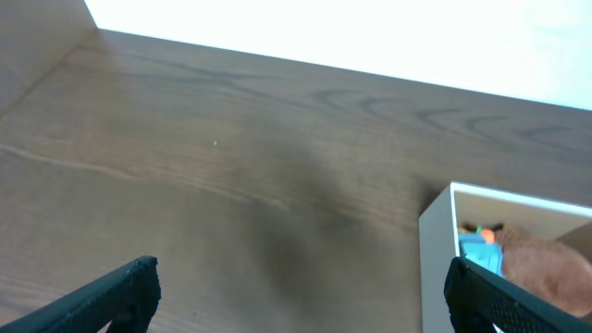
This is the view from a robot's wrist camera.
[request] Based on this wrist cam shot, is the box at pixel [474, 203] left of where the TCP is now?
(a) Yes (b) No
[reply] (b)
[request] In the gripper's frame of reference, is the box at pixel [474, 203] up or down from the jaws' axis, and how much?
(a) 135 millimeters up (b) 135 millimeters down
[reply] (b)
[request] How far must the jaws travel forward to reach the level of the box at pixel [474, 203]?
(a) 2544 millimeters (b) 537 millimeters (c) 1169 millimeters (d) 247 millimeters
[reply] (d)
